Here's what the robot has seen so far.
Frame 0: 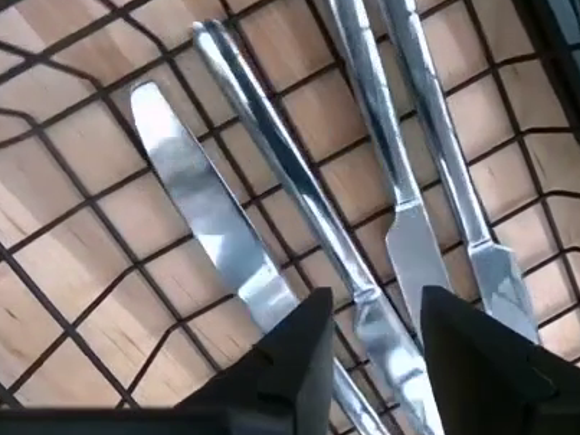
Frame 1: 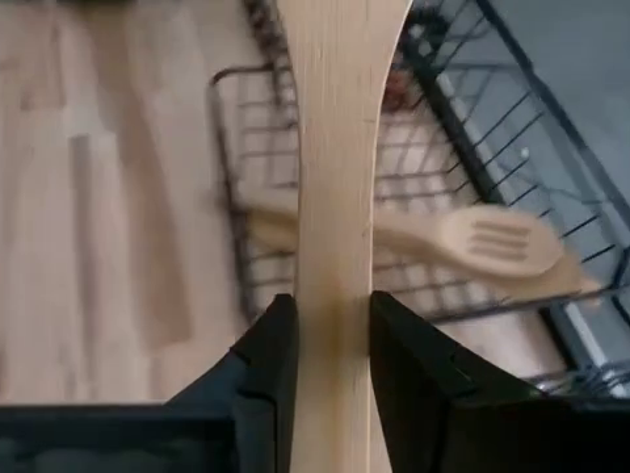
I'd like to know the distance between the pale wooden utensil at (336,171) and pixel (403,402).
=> About 5.0 cm
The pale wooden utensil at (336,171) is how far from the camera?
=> About 9.6 cm
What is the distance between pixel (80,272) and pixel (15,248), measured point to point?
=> About 6.1 cm
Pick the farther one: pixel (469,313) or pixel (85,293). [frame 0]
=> Pixel (85,293)
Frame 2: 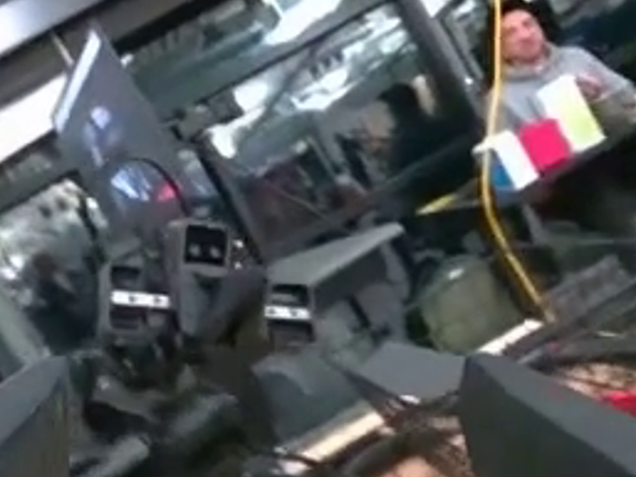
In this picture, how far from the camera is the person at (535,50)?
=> About 341.4 cm
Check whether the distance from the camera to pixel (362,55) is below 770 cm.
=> Yes
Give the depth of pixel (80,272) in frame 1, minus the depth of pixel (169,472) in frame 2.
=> -39.5 cm
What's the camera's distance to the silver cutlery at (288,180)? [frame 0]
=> About 16.8 cm
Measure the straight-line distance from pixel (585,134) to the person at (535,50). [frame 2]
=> About 71.2 cm
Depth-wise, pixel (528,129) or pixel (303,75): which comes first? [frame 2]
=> Pixel (528,129)
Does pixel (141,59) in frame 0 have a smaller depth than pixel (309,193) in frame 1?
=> No
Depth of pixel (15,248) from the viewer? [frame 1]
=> About 35.1 cm
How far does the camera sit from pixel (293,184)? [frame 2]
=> About 376.3 cm
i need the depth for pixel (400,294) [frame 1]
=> About 40.3 cm
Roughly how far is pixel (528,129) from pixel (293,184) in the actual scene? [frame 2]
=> About 123.7 cm
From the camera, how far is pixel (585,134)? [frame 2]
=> About 283.7 cm
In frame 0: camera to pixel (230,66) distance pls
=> About 15.6 cm
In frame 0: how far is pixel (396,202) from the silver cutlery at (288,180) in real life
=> About 4.1 cm
